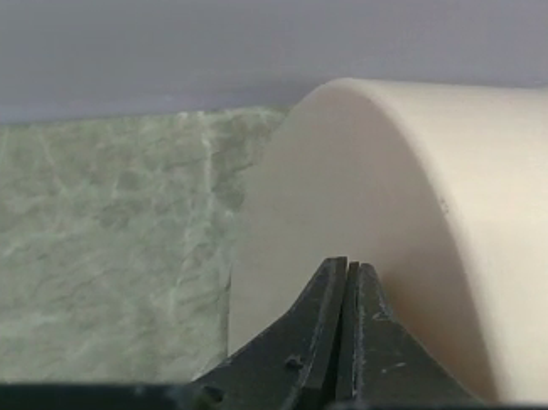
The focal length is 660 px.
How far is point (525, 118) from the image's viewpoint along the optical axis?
0.146 m

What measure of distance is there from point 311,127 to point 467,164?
0.189 feet

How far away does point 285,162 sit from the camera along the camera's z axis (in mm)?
194

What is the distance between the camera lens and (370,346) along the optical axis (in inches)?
3.62

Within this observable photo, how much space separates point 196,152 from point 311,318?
0.911 ft

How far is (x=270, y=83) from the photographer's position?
0.397 metres

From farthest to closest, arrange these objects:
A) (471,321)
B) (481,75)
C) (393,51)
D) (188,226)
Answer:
(481,75), (393,51), (188,226), (471,321)

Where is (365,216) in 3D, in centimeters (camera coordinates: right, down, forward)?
(2.1, 0.3, 15.0)

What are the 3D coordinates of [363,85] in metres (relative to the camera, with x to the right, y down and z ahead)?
(0.021, -0.028, 0.153)

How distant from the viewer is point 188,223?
0.361 metres

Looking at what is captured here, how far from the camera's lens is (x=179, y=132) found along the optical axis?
0.376m

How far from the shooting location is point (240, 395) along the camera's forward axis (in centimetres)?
7.6

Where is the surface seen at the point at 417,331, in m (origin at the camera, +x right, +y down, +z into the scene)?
(0.028, 0.025, 0.128)

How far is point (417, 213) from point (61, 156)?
0.264 metres

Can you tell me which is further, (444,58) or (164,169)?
(444,58)

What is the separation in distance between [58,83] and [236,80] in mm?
94

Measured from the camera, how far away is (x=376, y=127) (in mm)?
145

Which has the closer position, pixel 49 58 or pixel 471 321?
pixel 471 321

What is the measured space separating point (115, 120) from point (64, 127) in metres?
0.025

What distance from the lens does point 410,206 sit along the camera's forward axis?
13.1 centimetres

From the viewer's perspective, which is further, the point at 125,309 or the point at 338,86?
the point at 125,309

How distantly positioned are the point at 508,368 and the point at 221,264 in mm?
261

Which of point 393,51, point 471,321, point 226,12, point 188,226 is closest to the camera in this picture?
point 471,321
